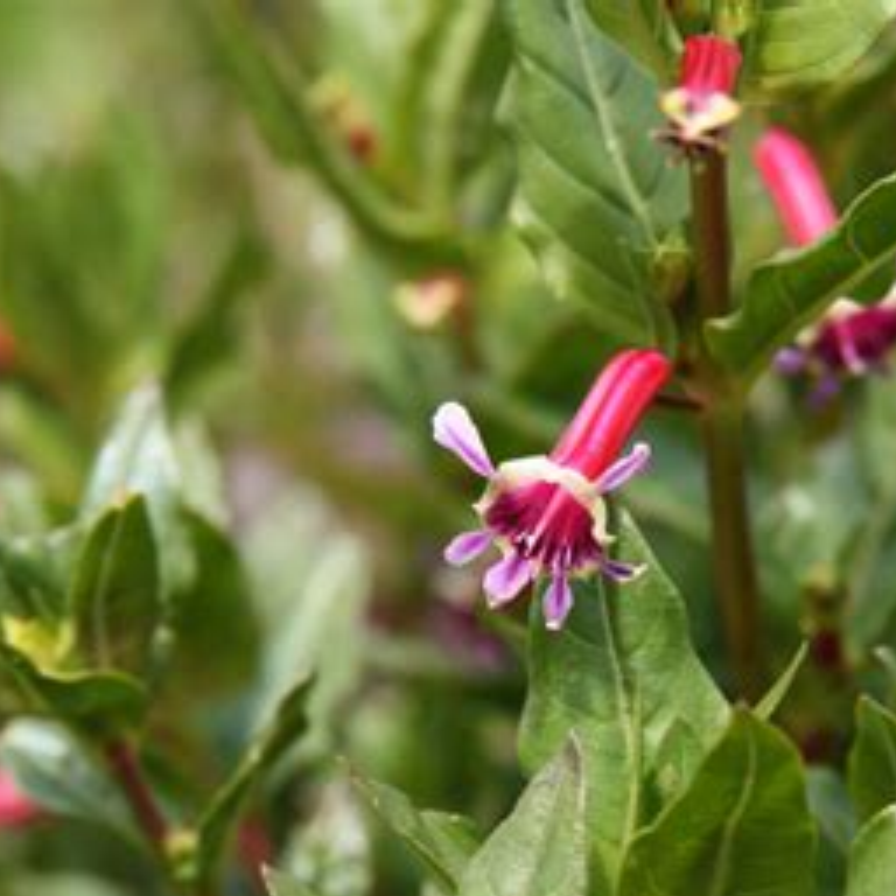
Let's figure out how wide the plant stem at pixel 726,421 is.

3 mm

